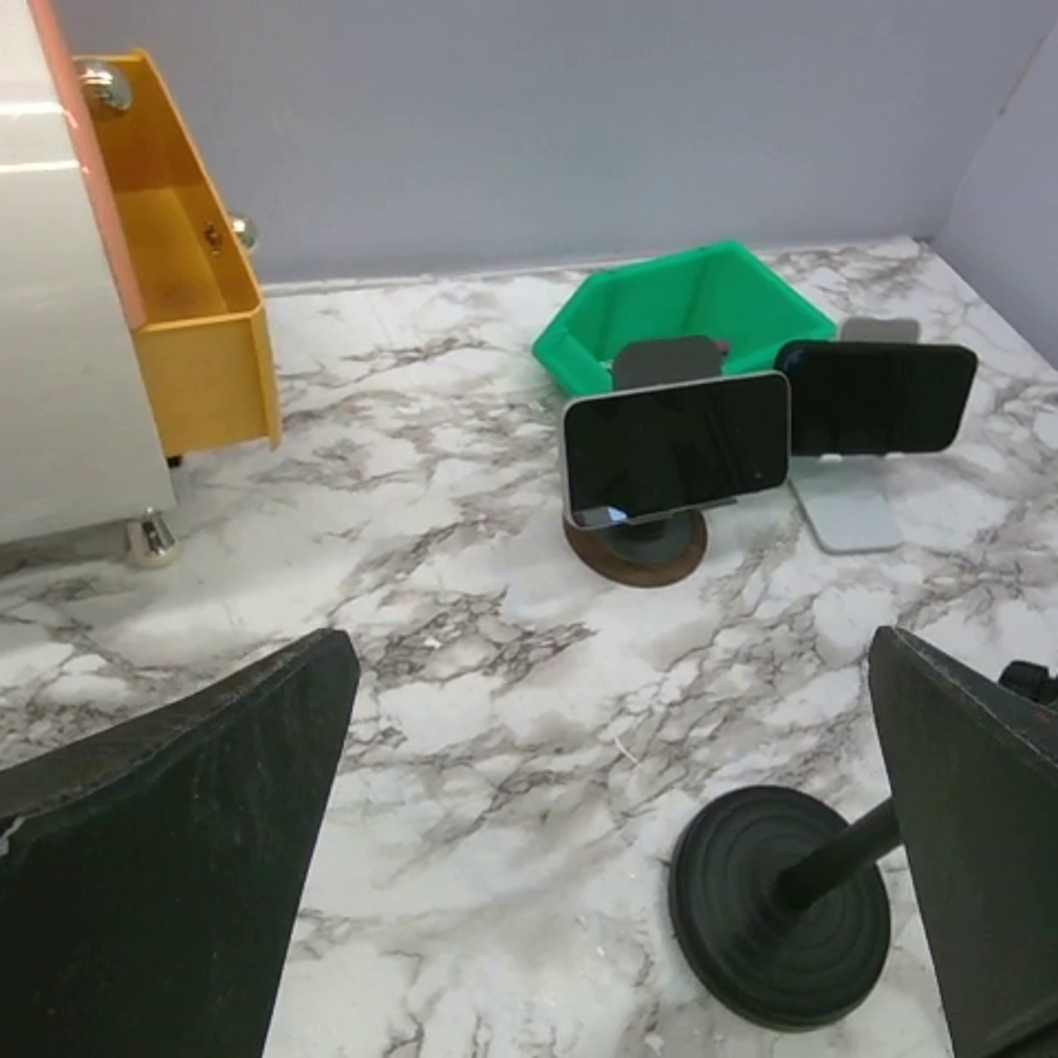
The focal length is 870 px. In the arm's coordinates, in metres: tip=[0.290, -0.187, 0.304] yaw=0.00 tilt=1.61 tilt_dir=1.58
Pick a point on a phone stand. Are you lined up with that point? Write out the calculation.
Phone stand: at (655, 552)
Going straight down, the gripper lands at: (462, 1037)
Error right in the picture ≈ 0.079 m
Error up in the picture ≈ 0.270 m
Picture right, in the arm's axes = (cos(yaw), sin(yaw)) = (cos(0.00), sin(0.00)) = (1.000, 0.000)
Picture up, in the arm's axes = (-sin(yaw), cos(yaw)) = (0.000, 1.000)
Move = error right · picture right + error up · picture up = 0.079 · (1.000, 0.000) + 0.270 · (0.000, 1.000) = (0.079, 0.270) m
New position = tip + move = (0.290, -0.187) + (0.079, 0.270) = (0.369, 0.083) m
Length of the move = √(0.079² + 0.270²) = 0.281 m
Lined up (within 0.02 m)? 0.281 ≥ 0.02, so no
